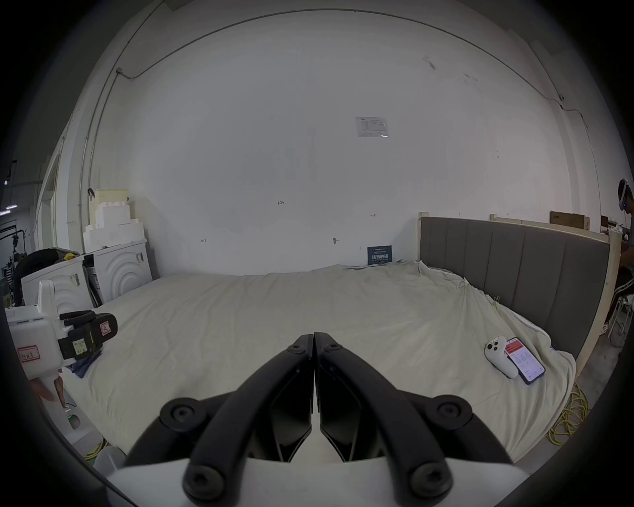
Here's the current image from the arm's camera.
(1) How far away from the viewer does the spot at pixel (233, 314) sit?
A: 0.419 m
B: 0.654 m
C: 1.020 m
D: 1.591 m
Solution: B
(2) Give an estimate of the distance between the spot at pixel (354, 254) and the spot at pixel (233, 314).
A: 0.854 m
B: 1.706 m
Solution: A
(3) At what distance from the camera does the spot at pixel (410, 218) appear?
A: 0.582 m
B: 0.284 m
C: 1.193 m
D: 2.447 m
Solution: C
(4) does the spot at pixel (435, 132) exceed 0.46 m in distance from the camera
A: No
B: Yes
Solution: B
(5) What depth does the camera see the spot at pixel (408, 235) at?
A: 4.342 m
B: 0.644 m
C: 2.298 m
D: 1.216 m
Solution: D
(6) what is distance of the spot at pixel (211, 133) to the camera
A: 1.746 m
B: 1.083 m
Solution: B
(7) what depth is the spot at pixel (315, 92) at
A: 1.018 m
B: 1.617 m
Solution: A
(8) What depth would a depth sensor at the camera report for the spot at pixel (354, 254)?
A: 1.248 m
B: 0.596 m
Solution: A
